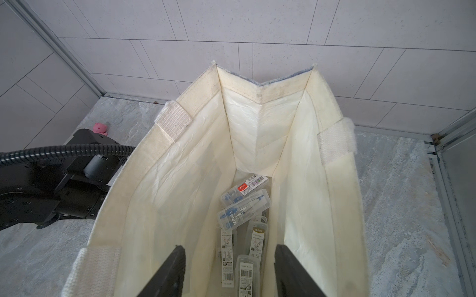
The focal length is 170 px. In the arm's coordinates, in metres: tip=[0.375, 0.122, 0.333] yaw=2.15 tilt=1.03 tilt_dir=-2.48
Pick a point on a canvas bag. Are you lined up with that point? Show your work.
Canvas bag: at (273, 129)
Going straight down, the gripper lands at: (249, 265)
Gap right in the image ≈ 0.055 m
Gap up in the image ≈ 0.177 m
Image right, in the arm's axes = (cos(yaw), sin(yaw)) = (cos(2.15), sin(2.15)) = (-0.547, 0.837)
Image up, in the arm's axes = (-sin(yaw), cos(yaw)) = (-0.837, -0.547)
Move = gap right * image right + gap up * image up = 0.055 * (-0.547, 0.837) + 0.177 * (-0.837, -0.547) = (-0.178, -0.051) m
Target = tip + move = (0.375, 0.122) + (-0.178, -0.051) = (0.197, 0.071) m
Distance to move = sqrt((-0.178)^2 + (-0.051)^2) = 0.185 m
Lined up (within 0.02 m)? 0.185 >= 0.02, so no
